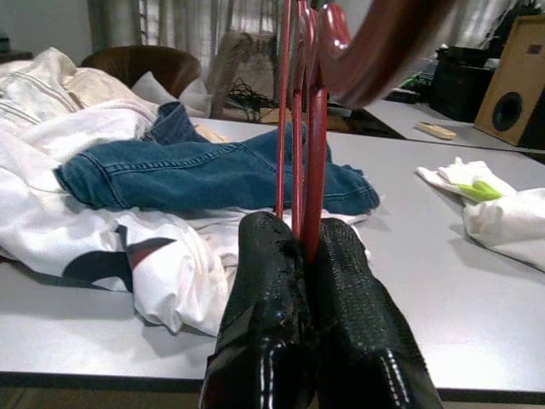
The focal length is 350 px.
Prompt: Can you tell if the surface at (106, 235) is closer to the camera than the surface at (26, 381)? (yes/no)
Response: No

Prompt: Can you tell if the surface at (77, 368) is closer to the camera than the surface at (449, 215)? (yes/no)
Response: Yes

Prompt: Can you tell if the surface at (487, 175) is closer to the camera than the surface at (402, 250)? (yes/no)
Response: No

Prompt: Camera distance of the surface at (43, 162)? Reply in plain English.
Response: Its depth is about 336 millimeters.

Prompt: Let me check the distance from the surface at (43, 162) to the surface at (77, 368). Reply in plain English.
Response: ~200 millimeters

